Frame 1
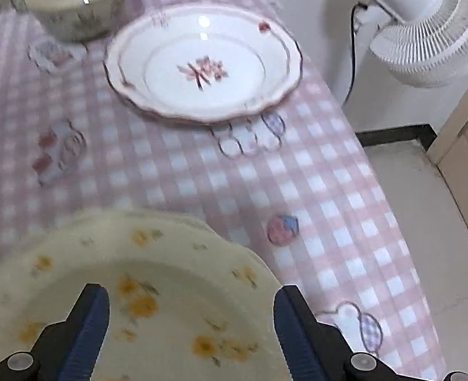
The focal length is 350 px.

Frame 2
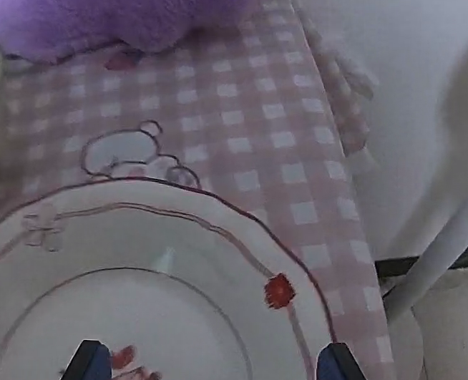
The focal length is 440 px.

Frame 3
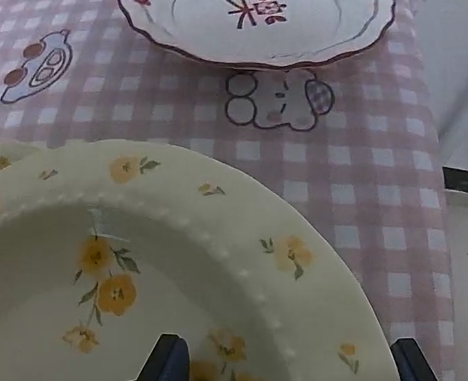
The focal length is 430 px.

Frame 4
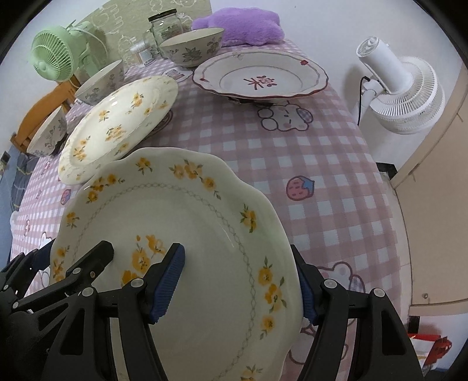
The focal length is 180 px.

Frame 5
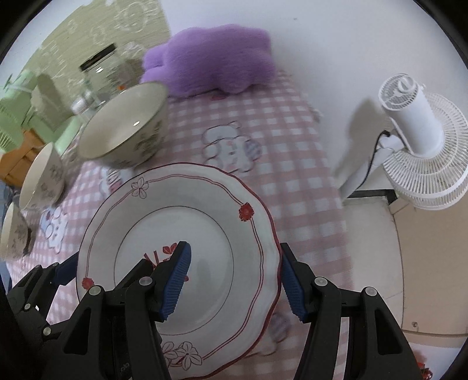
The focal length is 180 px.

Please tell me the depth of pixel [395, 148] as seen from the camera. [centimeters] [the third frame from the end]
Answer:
22.8 centimetres.
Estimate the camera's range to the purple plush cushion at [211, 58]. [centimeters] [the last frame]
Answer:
19.5 centimetres.
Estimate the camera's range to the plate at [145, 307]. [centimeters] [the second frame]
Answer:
18.2 centimetres.
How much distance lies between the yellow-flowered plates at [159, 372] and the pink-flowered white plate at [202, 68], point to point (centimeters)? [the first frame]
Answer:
26.5 centimetres.
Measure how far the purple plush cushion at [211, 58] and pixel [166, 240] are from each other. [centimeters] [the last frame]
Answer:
24.0 centimetres.
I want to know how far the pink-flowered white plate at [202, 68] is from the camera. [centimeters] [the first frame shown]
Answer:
32.5 centimetres.
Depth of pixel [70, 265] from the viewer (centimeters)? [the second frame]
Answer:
18.6 centimetres.
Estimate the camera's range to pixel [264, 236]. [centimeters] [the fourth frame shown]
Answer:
9.4 centimetres.
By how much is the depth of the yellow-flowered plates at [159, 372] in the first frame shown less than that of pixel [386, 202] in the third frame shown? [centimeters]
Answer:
2.8 centimetres.
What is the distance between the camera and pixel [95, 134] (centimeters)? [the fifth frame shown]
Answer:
17.0 centimetres.
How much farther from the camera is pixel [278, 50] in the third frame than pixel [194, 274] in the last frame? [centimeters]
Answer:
13.1 centimetres.
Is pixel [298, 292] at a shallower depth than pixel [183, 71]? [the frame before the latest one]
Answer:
Yes.
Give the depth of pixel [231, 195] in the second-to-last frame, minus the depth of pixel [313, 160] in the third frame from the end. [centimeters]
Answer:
-11.5 centimetres.
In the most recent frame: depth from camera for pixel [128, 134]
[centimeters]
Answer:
19.7 centimetres.
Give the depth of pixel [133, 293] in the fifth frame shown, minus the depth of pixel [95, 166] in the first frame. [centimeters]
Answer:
-20.4 centimetres.
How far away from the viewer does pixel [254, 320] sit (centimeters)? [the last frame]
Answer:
9.0 centimetres.
